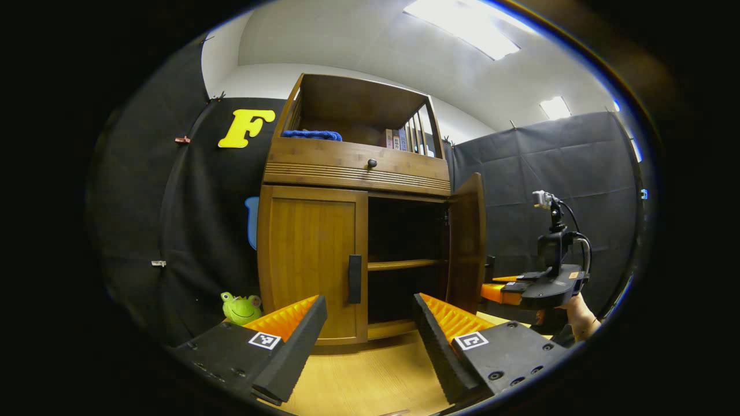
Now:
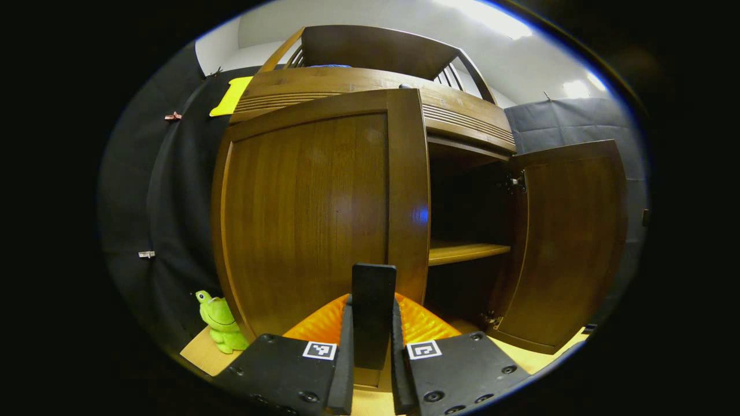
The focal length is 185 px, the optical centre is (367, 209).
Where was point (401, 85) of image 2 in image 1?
[370, 160]
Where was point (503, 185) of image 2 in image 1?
[440, 219]
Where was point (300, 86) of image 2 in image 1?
[307, 158]
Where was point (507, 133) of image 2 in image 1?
[445, 182]
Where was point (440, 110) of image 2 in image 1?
[393, 174]
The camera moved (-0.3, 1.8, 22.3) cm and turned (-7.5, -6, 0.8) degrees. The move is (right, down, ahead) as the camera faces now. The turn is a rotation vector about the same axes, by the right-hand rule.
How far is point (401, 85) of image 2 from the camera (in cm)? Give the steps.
Match in image 1: (370, 160)
Lens distortion: too large to triangulate
Estimated depth ≈ 25.1 cm
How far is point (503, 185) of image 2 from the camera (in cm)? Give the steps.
Match in image 1: (440, 219)
Lens distortion: too large to triangulate
Estimated depth ≈ 33.7 cm
